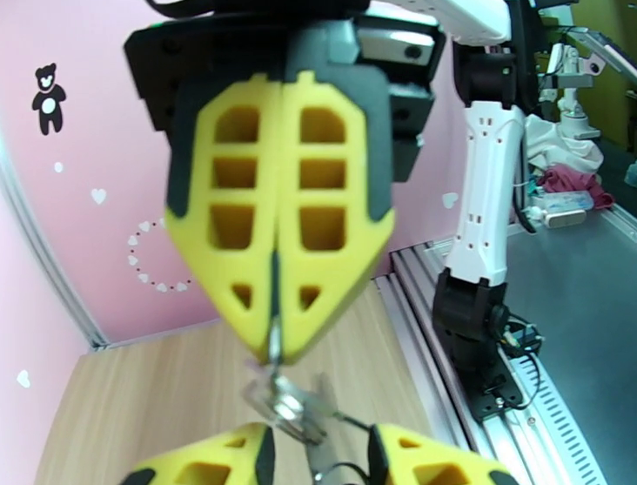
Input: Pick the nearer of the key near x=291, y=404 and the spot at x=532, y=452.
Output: the key near x=291, y=404
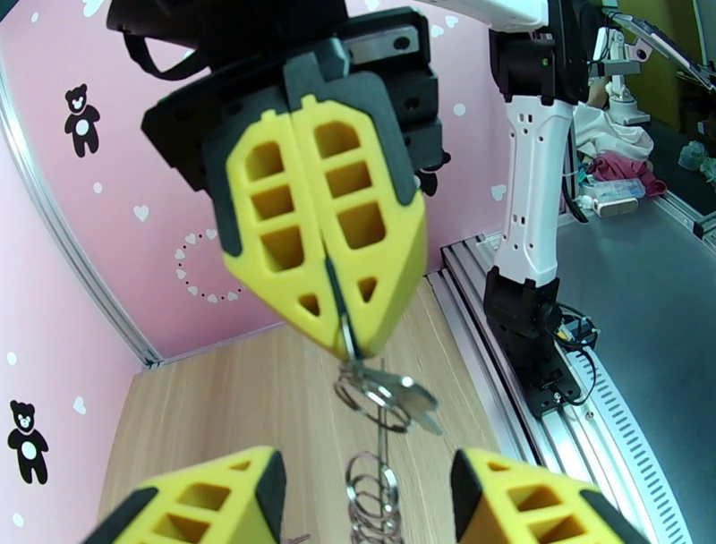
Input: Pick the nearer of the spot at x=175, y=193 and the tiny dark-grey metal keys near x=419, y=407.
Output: the tiny dark-grey metal keys near x=419, y=407
